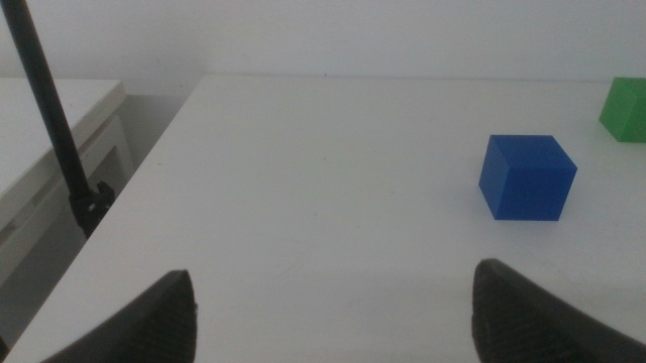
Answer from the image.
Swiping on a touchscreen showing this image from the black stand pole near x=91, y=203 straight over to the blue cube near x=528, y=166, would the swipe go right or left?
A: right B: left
A: right
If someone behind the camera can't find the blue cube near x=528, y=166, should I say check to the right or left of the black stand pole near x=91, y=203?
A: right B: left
A: right
